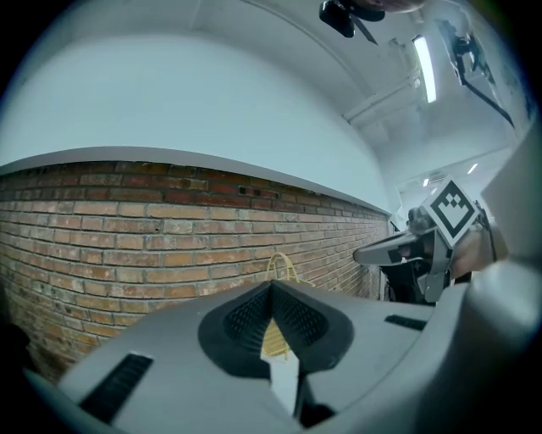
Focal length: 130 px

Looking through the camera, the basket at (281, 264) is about sixty-two centimetres away.
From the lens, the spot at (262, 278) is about fifty-five centimetres away.
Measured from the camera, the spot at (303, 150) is sixty-seven centimetres away.
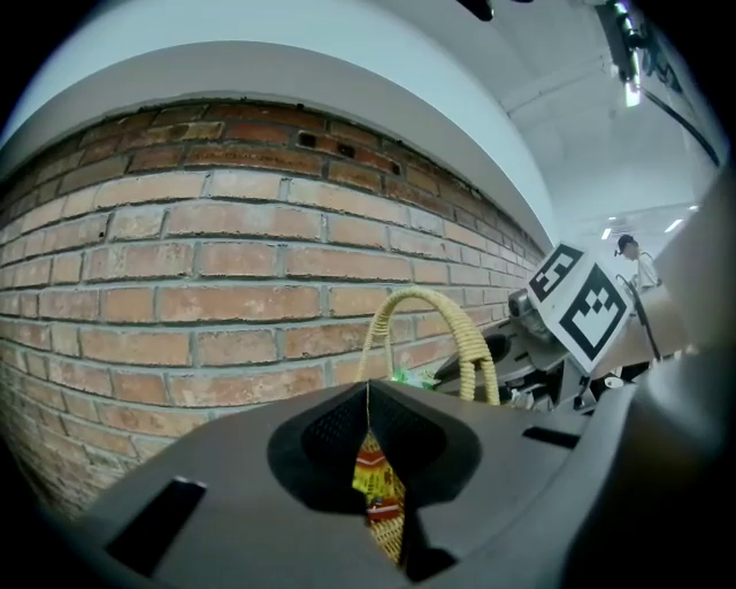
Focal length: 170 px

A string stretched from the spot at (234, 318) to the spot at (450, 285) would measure forty-four centimetres.
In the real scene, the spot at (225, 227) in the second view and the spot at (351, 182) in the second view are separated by twenty-two centimetres, point to point.
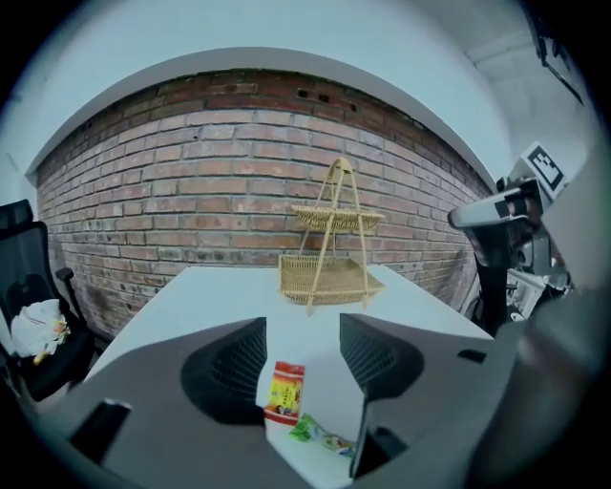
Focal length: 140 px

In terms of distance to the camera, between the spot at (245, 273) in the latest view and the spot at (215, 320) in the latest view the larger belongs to the spot at (245, 273) in the latest view.
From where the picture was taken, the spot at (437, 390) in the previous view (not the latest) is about sixteen centimetres away.
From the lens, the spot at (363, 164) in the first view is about one hundred forty-two centimetres away.
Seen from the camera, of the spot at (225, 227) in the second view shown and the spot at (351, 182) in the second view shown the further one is the spot at (351, 182) in the second view shown.
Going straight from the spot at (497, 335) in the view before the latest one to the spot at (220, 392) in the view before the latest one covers thirty-six centimetres.
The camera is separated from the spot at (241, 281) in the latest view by forty centimetres.
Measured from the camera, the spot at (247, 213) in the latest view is forty-four centimetres away.
